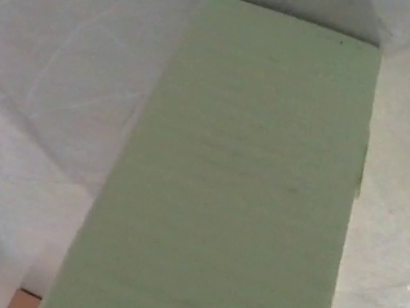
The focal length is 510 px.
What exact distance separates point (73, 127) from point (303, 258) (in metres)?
0.12

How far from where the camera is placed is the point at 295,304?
3.09 inches

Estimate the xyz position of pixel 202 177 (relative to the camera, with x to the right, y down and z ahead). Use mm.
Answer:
(-1, 4, 88)

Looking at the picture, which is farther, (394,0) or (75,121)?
(75,121)

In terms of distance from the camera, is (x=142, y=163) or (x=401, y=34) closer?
(x=142, y=163)

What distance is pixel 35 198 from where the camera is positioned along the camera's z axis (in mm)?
234

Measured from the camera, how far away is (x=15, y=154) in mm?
206

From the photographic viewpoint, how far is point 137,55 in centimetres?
13.8

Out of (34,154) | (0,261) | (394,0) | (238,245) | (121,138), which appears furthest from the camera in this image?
(0,261)

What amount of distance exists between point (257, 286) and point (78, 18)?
0.09 meters

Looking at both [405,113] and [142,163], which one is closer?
[142,163]

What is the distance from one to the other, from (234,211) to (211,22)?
0.04m

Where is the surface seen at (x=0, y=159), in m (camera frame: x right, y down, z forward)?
(-0.090, 0.002, 0.215)

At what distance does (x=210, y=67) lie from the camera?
0.330ft

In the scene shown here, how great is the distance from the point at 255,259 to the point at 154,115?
0.03 m

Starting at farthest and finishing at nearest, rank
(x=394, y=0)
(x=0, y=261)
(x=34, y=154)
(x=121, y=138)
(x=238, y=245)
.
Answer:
(x=0, y=261)
(x=34, y=154)
(x=121, y=138)
(x=394, y=0)
(x=238, y=245)

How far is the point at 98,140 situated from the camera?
17.7cm

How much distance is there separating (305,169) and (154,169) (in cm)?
2.7

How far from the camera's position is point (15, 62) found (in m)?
0.16

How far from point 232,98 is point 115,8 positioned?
0.161 feet

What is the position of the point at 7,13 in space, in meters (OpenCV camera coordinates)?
(-0.057, -0.040, 0.143)

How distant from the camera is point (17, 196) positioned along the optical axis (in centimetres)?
23.9

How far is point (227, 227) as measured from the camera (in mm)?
84
